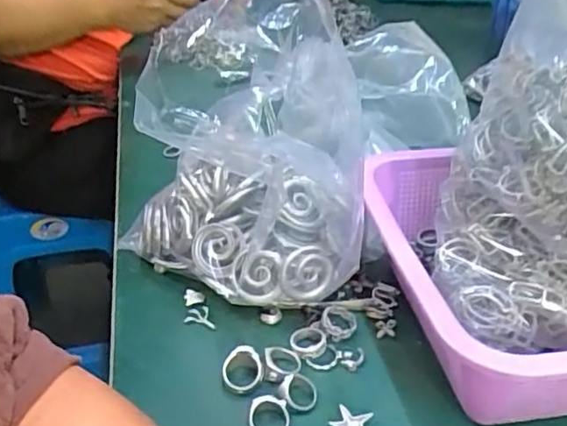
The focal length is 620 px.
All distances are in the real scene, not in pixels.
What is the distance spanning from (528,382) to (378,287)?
149 mm

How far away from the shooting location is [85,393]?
295mm

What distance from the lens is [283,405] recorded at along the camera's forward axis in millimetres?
355

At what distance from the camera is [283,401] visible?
0.356 metres

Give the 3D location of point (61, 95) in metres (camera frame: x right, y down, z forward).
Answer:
(-0.289, -0.154, 0.801)

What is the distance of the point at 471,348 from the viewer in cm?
29.9

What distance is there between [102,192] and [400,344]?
585 millimetres

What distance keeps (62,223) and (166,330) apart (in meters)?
0.622

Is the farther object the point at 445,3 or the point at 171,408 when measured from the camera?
the point at 445,3

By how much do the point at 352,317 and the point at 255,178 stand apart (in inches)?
4.60

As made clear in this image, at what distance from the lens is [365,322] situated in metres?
0.422

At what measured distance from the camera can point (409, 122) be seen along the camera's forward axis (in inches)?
23.86

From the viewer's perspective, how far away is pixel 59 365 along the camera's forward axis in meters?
0.302

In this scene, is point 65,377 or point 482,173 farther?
point 482,173

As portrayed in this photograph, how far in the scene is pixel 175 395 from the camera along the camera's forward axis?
14.47 inches

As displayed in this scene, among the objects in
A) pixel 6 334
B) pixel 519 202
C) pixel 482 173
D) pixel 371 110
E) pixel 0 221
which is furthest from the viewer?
pixel 0 221

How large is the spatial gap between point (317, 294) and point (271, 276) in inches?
1.33

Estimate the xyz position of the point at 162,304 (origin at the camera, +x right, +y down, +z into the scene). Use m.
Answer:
(-0.086, 0.065, 0.438)

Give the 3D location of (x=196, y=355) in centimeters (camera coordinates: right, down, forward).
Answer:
(-5.5, 9.0, 39.0)

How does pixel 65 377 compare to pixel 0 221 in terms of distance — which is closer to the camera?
pixel 65 377

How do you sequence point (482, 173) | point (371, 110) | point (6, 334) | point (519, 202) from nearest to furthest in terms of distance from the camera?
point (6, 334) → point (519, 202) → point (482, 173) → point (371, 110)

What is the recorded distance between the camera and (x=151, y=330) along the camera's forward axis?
41.5 centimetres

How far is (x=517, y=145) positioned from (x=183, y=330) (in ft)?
0.784
